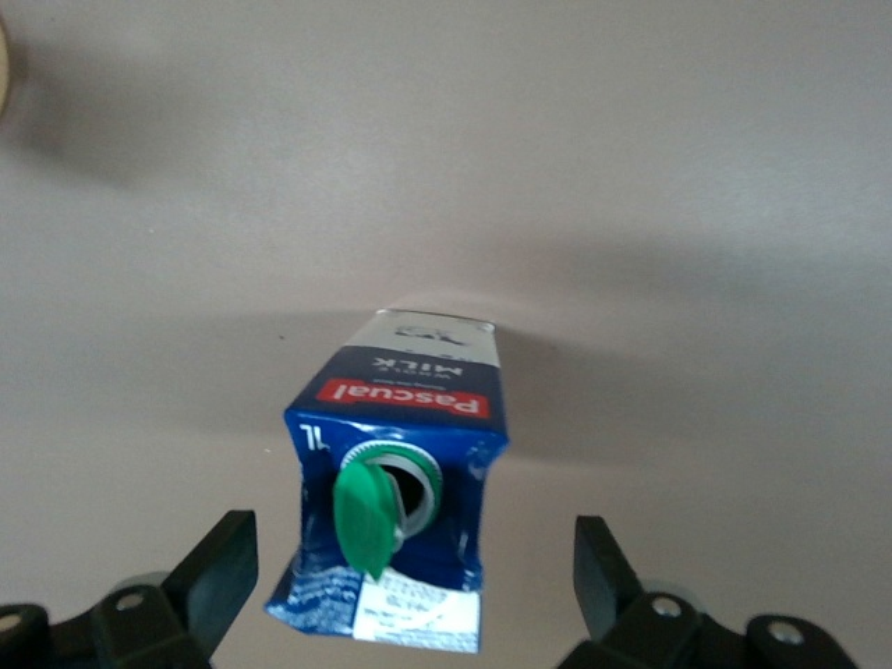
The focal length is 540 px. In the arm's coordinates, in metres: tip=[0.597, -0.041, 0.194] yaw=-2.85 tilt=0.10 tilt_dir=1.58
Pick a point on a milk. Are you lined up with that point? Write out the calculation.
Milk: pixel (406, 420)
Spot straight below the gripper: (417, 540)
Gap right in the picture ~ -0.003 m
Gap up in the picture ~ 0.036 m
Picture right, in the arm's axes = (cos(yaw), sin(yaw)) = (cos(-2.85), sin(-2.85)) = (-0.958, -0.287)
Picture up, in the arm's axes = (-sin(yaw), cos(yaw)) = (0.287, -0.958)
Move = gap right * picture right + gap up * picture up = -0.003 * (-0.958, -0.287) + 0.036 * (0.287, -0.958) = (0.013, -0.034) m
Target = tip + move = (0.597, -0.041) + (0.013, -0.034) = (0.610, -0.075) m
Length of the move = sqrt(0.013**2 + (-0.034)**2) = 0.036 m
Lined up (within 0.02 m)? 0.036 >= 0.02, so no
